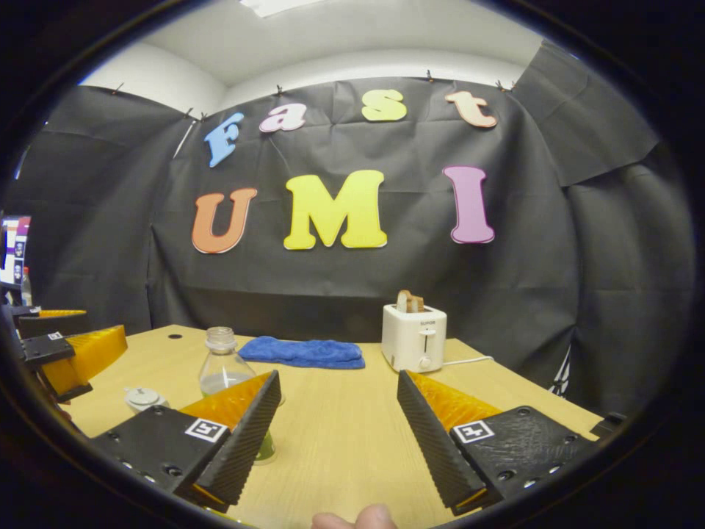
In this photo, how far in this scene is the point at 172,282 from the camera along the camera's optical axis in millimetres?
906

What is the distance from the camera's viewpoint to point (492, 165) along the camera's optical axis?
2.170ft

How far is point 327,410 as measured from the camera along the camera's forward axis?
325mm

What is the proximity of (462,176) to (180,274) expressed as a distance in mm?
1239

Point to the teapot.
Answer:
(142, 398)

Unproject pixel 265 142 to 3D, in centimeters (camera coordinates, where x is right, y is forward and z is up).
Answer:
(-40.2, 92.0, 65.6)

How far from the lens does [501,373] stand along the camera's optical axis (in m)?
0.402

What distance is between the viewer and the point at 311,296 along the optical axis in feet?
2.468

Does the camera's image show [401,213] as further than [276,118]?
No

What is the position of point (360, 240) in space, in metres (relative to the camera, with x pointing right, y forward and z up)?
(0.025, 0.752, 0.087)

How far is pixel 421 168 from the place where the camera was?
0.741 meters

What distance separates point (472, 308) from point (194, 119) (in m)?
2.163

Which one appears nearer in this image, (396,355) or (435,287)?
(396,355)

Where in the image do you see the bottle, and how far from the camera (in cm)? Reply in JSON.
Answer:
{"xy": [222, 364], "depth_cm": 17.1}

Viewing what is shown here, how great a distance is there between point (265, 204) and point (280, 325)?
521 millimetres

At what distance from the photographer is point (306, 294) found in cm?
75.5

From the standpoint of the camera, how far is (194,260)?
86.6cm

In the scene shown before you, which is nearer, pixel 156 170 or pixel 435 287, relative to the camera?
pixel 435 287

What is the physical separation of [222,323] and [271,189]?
0.641 meters
